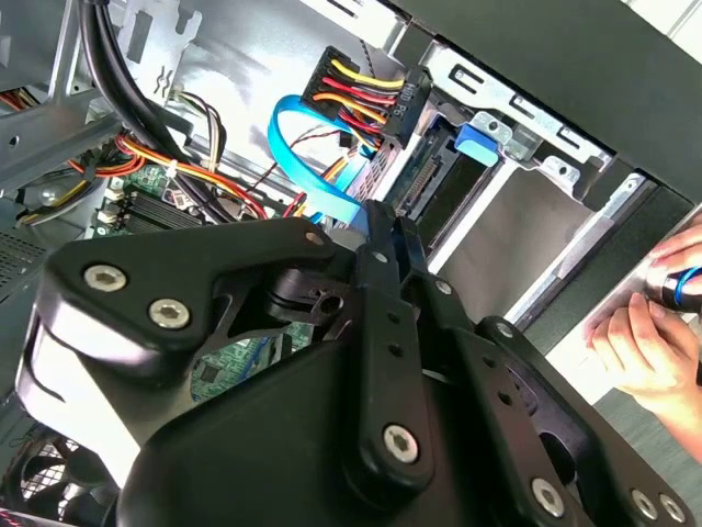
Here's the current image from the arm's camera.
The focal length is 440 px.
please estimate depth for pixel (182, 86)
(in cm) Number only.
30.1
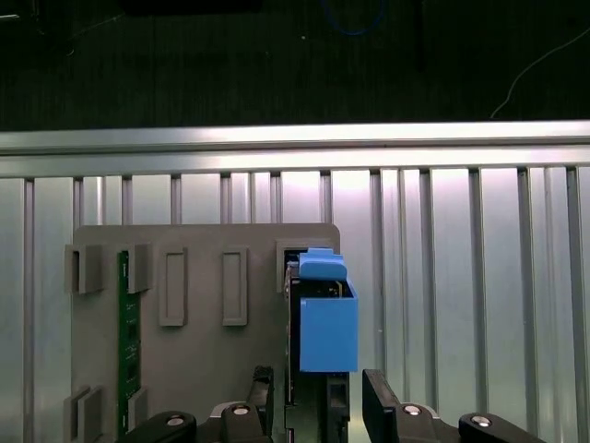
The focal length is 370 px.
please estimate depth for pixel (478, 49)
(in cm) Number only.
113.2
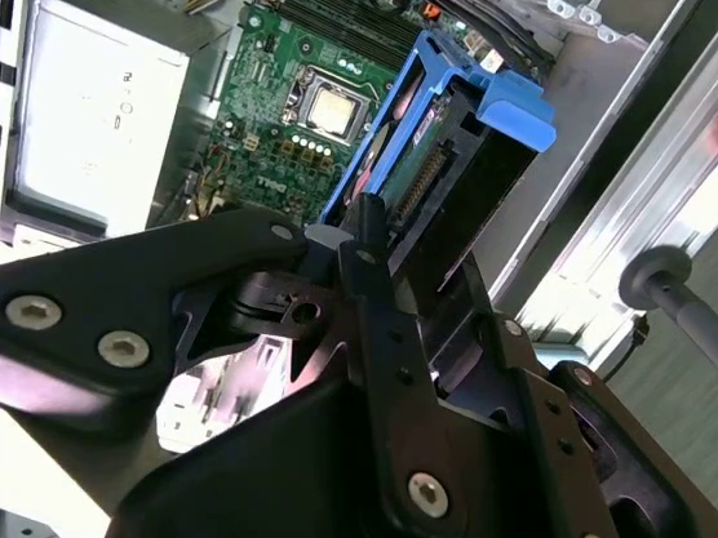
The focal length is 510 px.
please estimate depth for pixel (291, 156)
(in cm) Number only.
45.6
